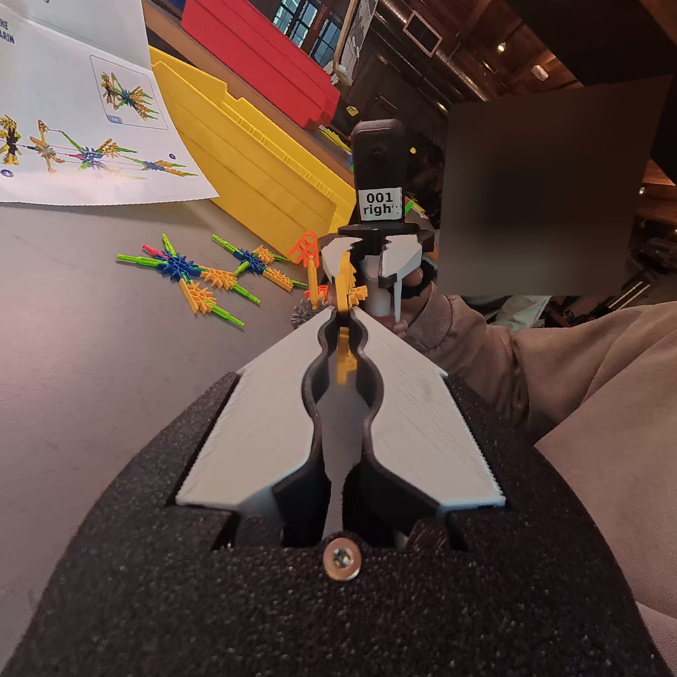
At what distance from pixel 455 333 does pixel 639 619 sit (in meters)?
0.345

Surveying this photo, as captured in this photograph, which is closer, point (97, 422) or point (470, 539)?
point (470, 539)

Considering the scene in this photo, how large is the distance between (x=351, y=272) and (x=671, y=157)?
4.909 metres

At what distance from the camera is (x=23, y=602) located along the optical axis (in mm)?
119

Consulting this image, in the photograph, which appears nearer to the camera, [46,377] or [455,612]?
[455,612]

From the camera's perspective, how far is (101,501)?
0.069 metres

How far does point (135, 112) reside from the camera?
0.355m

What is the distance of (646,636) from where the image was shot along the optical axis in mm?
46

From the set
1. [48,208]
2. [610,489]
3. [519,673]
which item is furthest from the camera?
[48,208]

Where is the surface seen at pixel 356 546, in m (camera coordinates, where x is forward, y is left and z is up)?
(0.054, -0.003, -0.034)

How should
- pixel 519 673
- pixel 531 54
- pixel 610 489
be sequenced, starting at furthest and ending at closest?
pixel 531 54 → pixel 610 489 → pixel 519 673

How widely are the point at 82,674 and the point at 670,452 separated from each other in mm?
332

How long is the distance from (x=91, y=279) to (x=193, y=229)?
15.6 cm

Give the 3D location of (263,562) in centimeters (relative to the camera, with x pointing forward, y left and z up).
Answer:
(5.1, 1.1, -3.5)

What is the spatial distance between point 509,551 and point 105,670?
2.33 inches

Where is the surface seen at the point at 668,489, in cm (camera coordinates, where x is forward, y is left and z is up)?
(21.6, -22.2, -10.2)

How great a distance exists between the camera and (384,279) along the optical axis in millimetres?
192

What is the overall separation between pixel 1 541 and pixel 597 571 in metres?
0.186

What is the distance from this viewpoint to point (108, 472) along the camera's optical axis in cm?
16.2

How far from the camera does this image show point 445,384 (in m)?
0.093

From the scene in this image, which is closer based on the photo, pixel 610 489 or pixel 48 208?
pixel 610 489

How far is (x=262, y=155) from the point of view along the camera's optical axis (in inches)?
16.14

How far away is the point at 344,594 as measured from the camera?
4.9 centimetres
